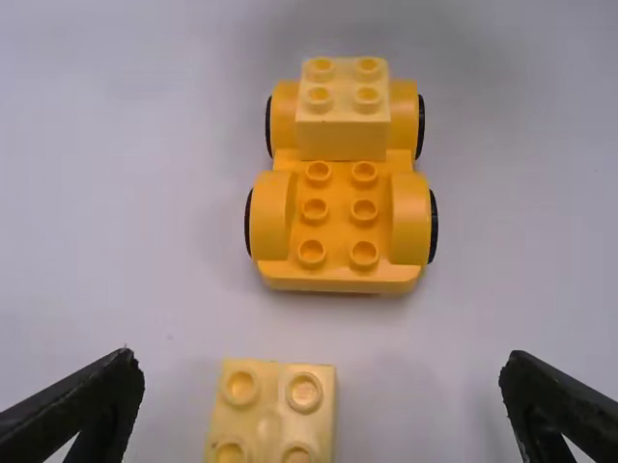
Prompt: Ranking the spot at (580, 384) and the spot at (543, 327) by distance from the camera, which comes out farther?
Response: spot at (543, 327)

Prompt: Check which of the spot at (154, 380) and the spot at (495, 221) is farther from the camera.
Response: spot at (495, 221)

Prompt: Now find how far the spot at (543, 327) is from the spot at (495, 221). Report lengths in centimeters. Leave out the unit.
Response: 4.3

